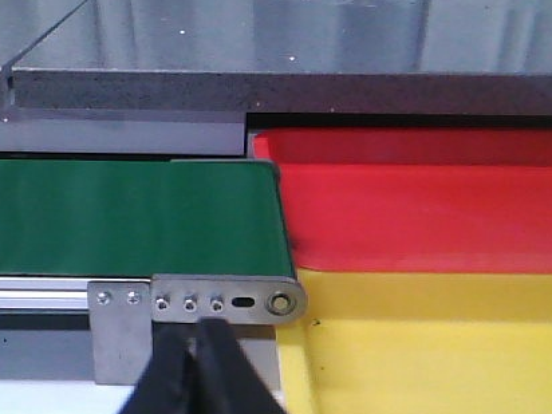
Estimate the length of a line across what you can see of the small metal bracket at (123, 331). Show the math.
Actual size ≈ 3.2 cm
Opposite edges: (91, 333), (150, 331)
Apparent size = sqrt((150 - 91)^2 + (333 - 331)^2) = 59 px
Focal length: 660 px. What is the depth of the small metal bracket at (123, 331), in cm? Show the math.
Distance from the camera = focal length * actual size / apparent size = 660 * 3.2 / 59 = 35.8 cm
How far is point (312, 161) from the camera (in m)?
0.631
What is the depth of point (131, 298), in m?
0.345
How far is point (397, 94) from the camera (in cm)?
59.1
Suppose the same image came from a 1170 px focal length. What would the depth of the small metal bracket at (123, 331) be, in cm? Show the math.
Distance from the camera = focal length * actual size / apparent size = 1170 * 3.2 / 59 = 63.5 cm
